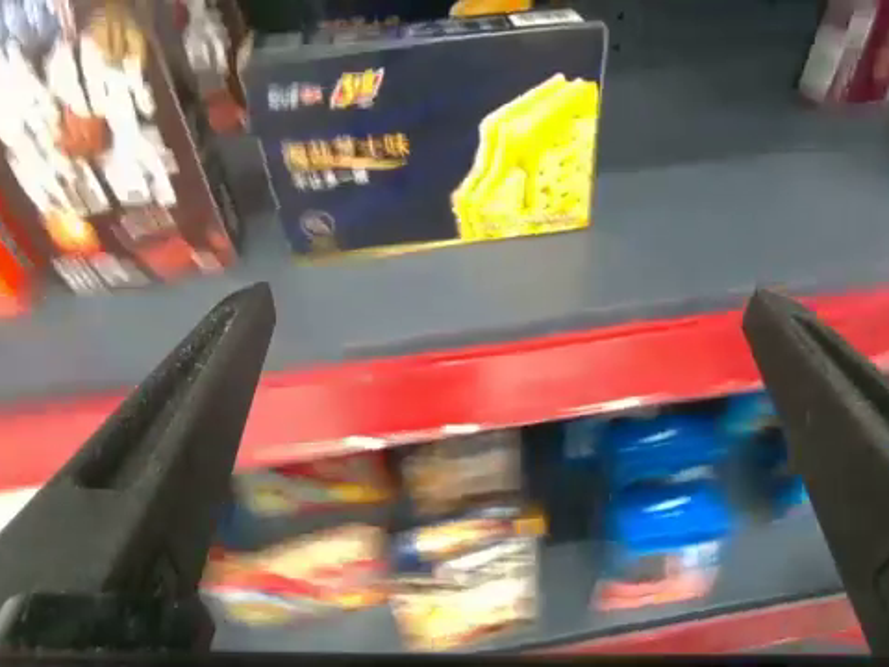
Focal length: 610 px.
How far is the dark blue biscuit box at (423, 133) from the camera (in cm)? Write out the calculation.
True size ≈ 15.5 cm
Endpoints: (263, 148), (597, 118)
Size in pixels = √((597 - 263)² + (148 - 118)²) = 335 px
Depth = focal length × true size / size in pixels = 610 × 15.5 / 335 = 28.2 cm
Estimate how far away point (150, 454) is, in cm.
8.3
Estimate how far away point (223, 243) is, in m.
0.302
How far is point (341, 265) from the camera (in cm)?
31.4
